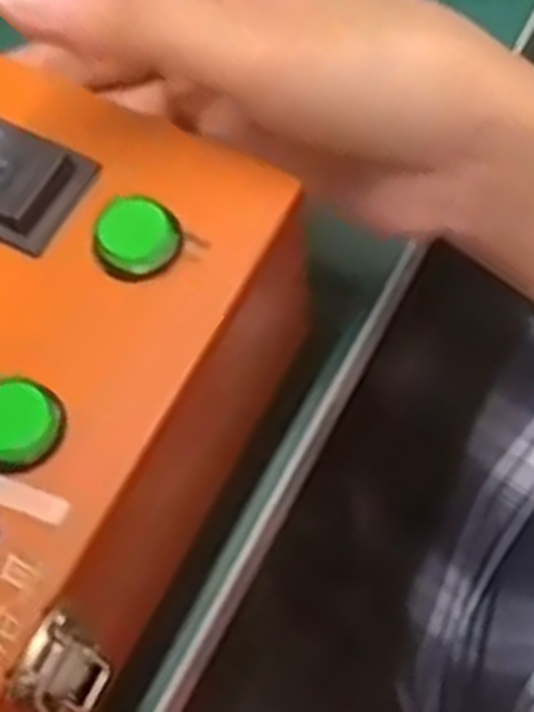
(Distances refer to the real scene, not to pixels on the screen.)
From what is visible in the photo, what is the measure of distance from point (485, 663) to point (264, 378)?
10.20 inches

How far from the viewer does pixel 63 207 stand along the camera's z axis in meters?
0.24

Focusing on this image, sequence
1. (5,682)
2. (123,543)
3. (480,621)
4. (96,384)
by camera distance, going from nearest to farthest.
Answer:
(5,682)
(96,384)
(123,543)
(480,621)

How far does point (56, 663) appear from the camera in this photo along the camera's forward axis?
0.698 feet

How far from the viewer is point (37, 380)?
0.748 ft

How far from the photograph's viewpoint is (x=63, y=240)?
0.24m

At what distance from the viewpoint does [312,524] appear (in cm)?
68.0

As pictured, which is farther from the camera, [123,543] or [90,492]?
[123,543]

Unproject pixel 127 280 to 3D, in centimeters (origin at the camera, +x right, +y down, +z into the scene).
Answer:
(-2.8, -1.5, 23.6)

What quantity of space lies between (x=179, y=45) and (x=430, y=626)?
35.5 centimetres

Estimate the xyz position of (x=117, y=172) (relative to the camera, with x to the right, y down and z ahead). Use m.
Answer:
(-0.031, -0.039, 0.246)

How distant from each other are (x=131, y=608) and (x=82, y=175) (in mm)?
96

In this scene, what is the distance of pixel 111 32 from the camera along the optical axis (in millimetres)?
228

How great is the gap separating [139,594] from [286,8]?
131 millimetres

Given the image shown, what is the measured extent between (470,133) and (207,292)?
0.213 ft

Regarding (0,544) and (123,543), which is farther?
(123,543)

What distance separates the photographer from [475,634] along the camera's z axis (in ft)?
1.61

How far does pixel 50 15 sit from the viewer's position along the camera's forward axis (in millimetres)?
226

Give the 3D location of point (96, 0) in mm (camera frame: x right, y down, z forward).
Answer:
(-33, -69, 226)

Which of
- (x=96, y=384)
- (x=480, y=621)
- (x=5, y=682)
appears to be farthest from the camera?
(x=480, y=621)

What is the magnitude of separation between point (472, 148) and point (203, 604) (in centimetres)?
13.2

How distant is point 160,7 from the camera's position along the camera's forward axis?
0.750ft

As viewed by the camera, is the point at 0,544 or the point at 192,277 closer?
the point at 0,544
